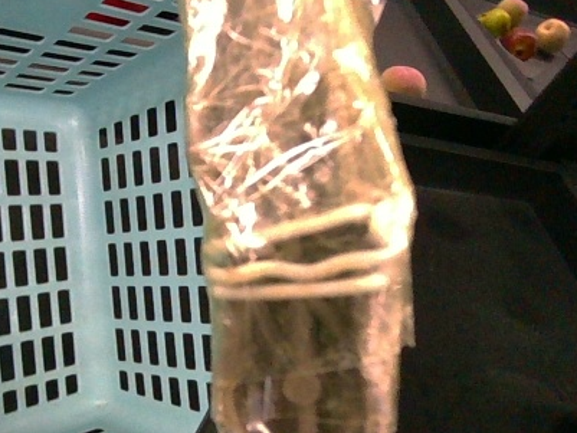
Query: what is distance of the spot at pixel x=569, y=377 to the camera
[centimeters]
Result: 76.7 cm from the camera.
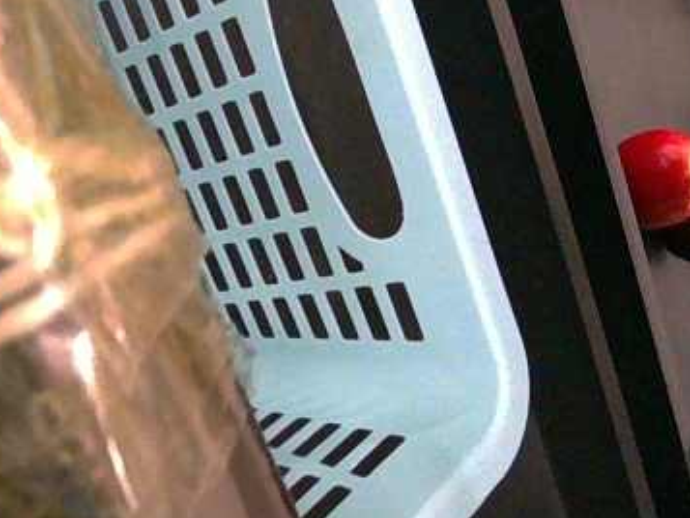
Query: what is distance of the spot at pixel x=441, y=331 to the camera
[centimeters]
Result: 28.6 cm from the camera.
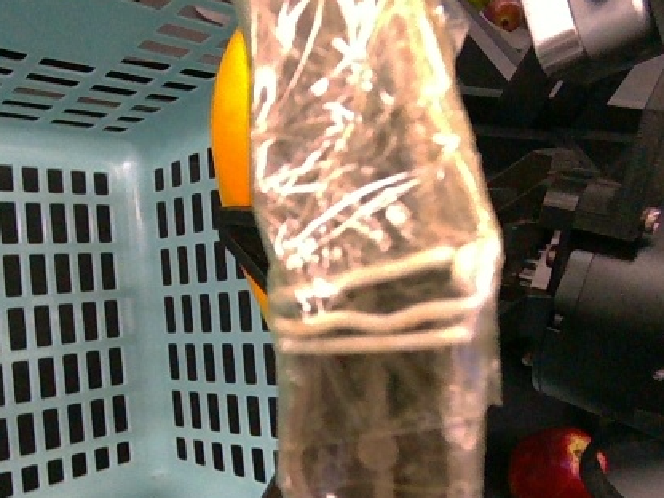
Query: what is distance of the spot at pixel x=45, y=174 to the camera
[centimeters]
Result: 32.7 cm from the camera.
